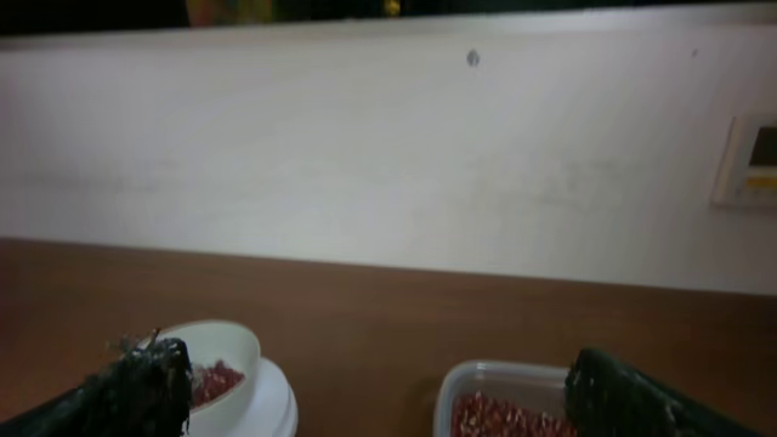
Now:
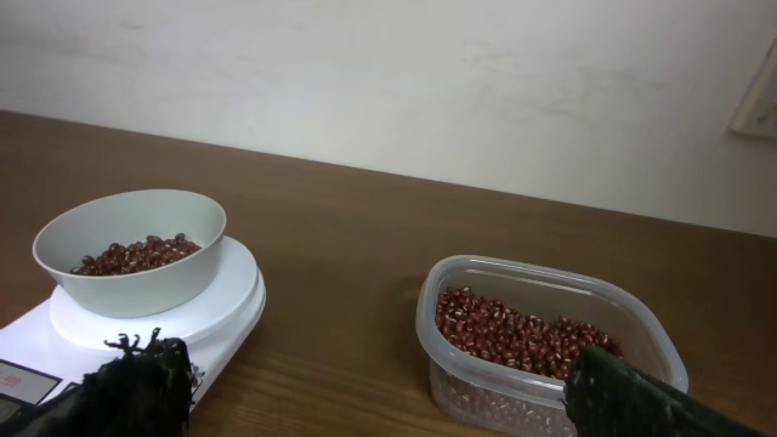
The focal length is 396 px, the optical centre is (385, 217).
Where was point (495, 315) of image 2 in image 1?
[508, 418]
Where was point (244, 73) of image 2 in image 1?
[263, 191]
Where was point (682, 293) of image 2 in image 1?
[694, 369]
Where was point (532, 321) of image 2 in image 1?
[544, 420]
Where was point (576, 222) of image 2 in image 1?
[582, 301]
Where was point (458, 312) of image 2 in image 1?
[472, 422]
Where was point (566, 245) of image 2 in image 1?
[574, 328]
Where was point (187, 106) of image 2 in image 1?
[213, 223]
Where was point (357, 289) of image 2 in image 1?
[380, 396]
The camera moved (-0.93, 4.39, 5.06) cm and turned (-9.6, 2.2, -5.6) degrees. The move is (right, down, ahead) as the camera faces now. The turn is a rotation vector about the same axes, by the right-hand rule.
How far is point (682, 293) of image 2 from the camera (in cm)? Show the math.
In image 1: (694, 369)
Lens distortion: small
With the camera's turn undone = (694, 369) rotated by (9.6, -2.2, 5.6) degrees = (643, 320)
Disparity in x = 643 - 682 = -39 px
Pixels from centre = 643 - 385 = 258 px
Depth = (focal length * move right - pixels from centre * move ahead) / disparity = (396 * (-0.93) - 258 * 5.06) / (-39) = (-368.28 - 1305.48) / (-39) = -1673.76 / (-39) = 42.9 cm
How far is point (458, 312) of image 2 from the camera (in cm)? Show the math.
In image 1: (472, 422)
Lens distortion: small
With the camera's turn undone = (472, 422) rotated by (9.6, -2.2, 5.6) degrees = (435, 349)
Disparity in y = 349 - 312 = 37 px
Pixels from centre = 349 - 217 = 132 px
Depth = (focal length * move down - pixels from centre * move ahead) / disparity = (396 * 4.39 - 132 * 5.06) / 37 = (1738.44 - 667.92) / 37 = 1070.52 / 37 = 28.9 cm
